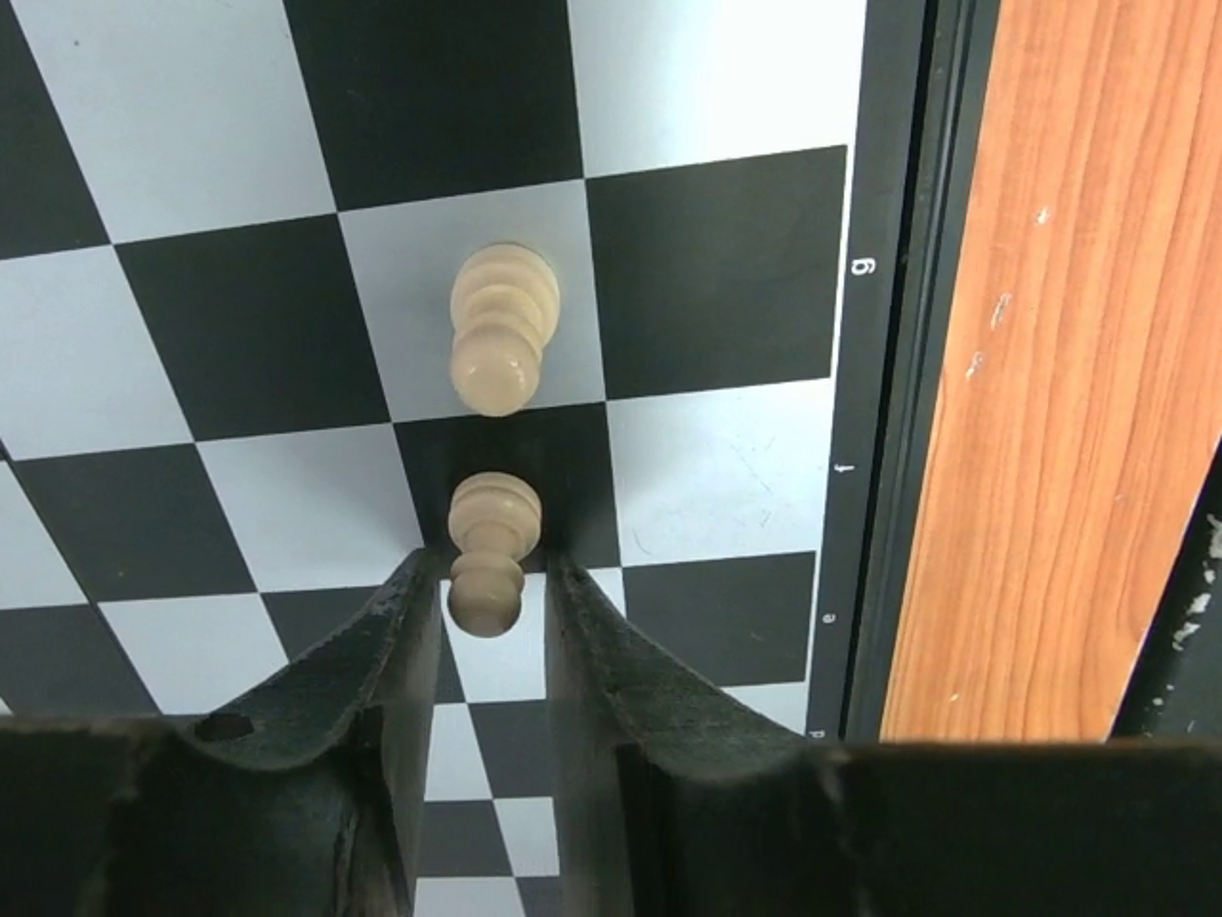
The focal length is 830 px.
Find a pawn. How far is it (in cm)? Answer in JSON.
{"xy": [493, 524], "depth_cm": 13.7}
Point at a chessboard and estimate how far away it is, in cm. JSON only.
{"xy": [83, 438], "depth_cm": 14.4}
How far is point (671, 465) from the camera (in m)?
0.14
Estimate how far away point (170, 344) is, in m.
0.13
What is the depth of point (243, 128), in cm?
11.3
